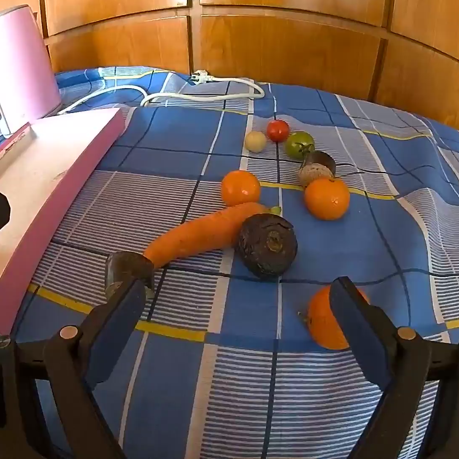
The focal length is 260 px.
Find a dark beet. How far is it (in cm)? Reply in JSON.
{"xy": [267, 246], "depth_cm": 16.2}
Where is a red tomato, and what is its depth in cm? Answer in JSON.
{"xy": [277, 130], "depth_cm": 30.8}
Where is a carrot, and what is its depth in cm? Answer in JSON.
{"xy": [200, 234], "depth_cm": 17.3}
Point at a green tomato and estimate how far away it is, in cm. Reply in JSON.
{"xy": [299, 144], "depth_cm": 27.3}
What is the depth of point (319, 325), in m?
0.13
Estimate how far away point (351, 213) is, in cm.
22.4
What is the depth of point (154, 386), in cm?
11.2
